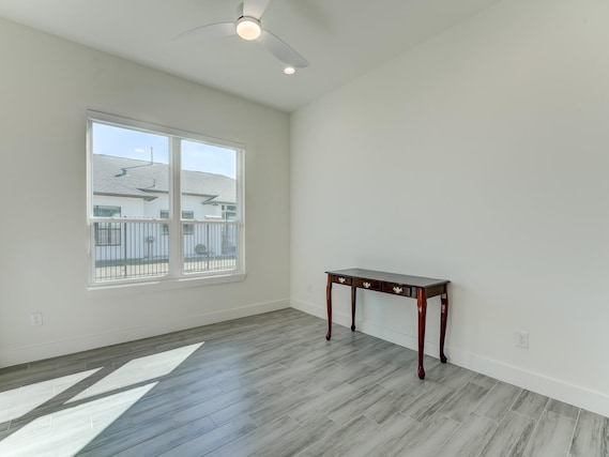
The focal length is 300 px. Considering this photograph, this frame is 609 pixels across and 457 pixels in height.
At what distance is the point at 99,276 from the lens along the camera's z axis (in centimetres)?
296

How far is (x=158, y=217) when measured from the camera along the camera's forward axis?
3373 millimetres

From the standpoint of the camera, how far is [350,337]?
11.0 feet

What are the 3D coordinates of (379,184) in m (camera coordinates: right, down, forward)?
(0.83, -0.49, 3.36)

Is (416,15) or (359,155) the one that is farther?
(359,155)

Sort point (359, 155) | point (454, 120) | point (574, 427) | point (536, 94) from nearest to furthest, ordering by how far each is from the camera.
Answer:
1. point (574, 427)
2. point (536, 94)
3. point (454, 120)
4. point (359, 155)

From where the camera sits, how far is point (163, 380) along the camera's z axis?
7.62 ft

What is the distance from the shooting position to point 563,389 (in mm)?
2183

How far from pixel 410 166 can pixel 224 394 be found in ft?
8.74

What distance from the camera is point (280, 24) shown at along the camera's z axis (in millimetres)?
2586

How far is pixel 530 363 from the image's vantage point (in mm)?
2340

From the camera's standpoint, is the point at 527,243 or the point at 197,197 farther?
the point at 197,197

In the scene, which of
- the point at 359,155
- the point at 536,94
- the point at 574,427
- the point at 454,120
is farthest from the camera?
the point at 359,155

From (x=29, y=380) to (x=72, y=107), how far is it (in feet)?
7.99

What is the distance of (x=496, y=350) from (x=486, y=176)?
144 cm

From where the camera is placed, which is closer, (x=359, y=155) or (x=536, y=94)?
(x=536, y=94)

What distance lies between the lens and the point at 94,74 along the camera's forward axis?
287cm

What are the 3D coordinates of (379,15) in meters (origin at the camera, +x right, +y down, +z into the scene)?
(0.63, -1.80, 2.53)

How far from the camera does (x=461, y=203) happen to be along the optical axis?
271 centimetres

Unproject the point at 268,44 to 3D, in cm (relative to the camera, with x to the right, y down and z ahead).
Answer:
(-30, -146, 234)

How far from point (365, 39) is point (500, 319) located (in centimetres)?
276

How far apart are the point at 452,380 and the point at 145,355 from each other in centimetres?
274

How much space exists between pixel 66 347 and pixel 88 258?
86cm
